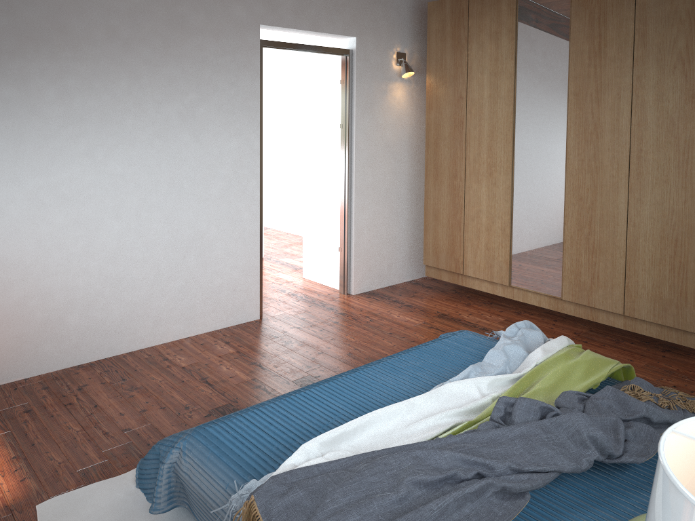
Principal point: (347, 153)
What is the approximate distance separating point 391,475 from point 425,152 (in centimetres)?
357

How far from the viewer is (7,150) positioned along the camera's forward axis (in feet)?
10.8

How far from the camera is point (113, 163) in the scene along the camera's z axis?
3667 mm

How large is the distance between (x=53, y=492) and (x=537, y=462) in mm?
1890

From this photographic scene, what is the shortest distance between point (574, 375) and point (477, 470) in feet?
3.37

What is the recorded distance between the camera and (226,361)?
367 centimetres

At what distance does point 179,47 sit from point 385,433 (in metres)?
2.75

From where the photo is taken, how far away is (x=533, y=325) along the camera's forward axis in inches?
128

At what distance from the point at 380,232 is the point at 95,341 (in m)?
2.48

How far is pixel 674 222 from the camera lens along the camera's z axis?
3667mm

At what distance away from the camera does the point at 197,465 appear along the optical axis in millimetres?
2129

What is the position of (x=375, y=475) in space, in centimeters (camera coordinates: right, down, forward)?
(8, 96, 177)

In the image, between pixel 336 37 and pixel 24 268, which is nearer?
pixel 24 268

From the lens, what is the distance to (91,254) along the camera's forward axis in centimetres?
361

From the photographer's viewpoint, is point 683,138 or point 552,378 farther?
point 683,138

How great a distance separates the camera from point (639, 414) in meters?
2.21

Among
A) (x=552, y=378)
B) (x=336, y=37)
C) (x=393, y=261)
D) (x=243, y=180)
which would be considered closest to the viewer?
(x=552, y=378)

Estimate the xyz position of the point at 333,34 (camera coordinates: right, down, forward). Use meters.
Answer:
(-0.11, -0.96, 4.82)

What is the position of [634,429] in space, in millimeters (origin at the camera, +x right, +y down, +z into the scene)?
(1026, 991, 2120)

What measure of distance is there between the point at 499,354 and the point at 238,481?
4.62ft

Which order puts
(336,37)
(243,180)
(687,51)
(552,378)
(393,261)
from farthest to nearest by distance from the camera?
1. (393,261)
2. (336,37)
3. (243,180)
4. (687,51)
5. (552,378)

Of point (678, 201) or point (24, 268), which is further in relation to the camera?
point (678, 201)

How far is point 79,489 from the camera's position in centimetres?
238
